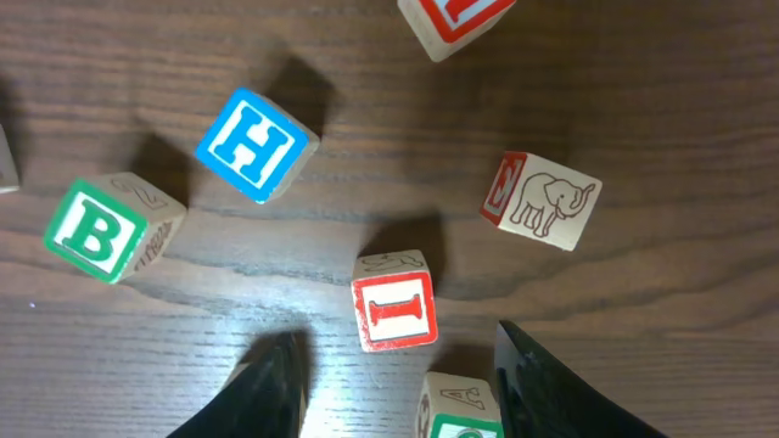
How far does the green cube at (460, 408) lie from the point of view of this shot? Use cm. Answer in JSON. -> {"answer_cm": 16.3}
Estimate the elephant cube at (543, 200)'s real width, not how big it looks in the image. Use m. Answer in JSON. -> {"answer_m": 0.038}
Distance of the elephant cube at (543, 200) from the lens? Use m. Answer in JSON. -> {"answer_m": 0.143}
